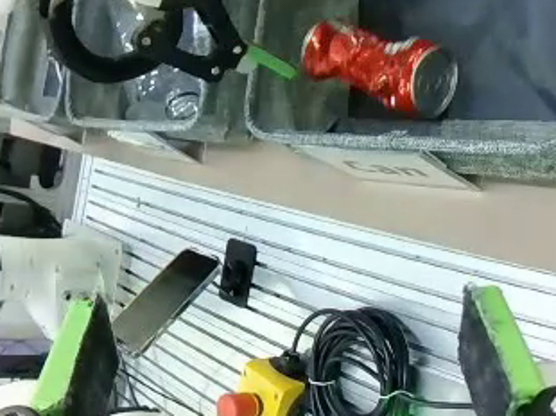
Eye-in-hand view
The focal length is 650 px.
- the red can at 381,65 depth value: 0.45 m
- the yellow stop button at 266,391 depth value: 0.73 m
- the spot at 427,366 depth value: 0.64 m
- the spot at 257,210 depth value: 0.85 m
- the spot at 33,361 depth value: 2.45 m
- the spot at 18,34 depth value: 1.02 m
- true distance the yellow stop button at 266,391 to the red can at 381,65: 0.42 m
